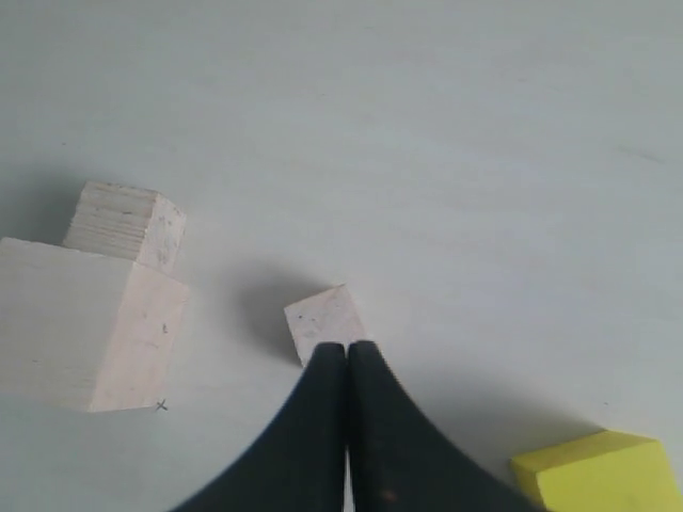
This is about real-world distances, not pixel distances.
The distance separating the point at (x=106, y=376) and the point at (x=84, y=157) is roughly 191 mm.
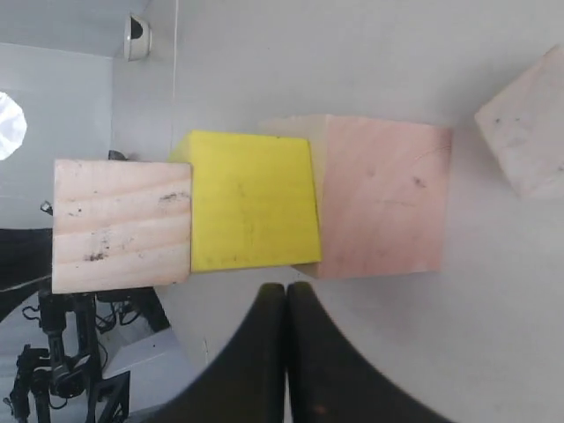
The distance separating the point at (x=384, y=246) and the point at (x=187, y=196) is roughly 103 mm.
